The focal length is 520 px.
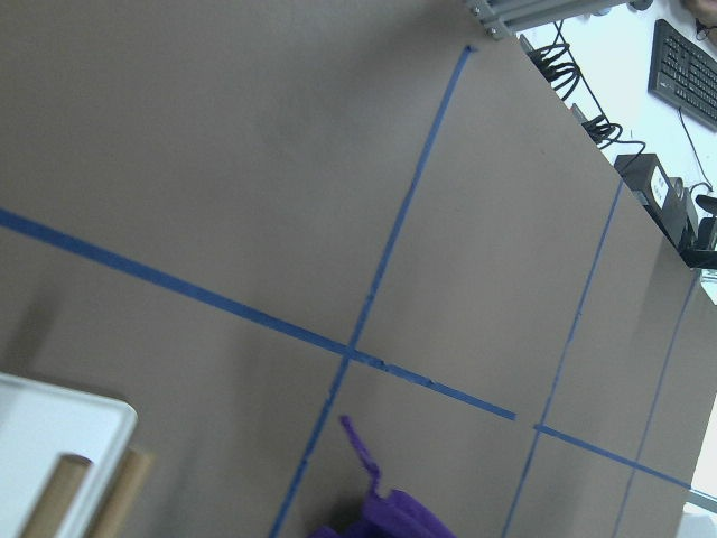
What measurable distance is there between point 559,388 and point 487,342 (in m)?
0.207

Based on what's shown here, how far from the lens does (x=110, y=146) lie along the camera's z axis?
34.0 cm

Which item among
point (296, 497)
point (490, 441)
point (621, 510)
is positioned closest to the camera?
point (296, 497)

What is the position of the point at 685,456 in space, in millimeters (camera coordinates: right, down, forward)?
(756, 428, 1202)

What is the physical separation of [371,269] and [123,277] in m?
0.225

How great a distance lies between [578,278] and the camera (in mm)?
764

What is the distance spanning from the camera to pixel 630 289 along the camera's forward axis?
2.911 feet

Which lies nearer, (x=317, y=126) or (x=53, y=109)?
(x=53, y=109)

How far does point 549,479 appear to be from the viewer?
2.575 feet

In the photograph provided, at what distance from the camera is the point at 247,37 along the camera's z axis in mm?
390

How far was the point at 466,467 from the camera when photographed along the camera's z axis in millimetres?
642

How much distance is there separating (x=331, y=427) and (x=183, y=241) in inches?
8.95

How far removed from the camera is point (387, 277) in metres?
0.514

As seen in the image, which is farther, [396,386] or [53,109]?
[396,386]

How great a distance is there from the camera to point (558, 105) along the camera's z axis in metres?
0.676

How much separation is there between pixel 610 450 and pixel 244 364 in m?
0.764

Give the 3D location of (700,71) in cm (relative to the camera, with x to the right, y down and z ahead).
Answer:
(80.2, -47.2, 121.5)

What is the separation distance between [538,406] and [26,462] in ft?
2.036

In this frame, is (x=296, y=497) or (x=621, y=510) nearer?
(x=296, y=497)

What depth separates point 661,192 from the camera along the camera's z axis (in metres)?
1.011

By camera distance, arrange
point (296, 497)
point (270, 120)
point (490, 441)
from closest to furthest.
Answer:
point (270, 120), point (296, 497), point (490, 441)

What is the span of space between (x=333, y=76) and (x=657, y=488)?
1.113m

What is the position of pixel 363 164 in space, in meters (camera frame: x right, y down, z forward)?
(0.004, -0.099, 0.478)
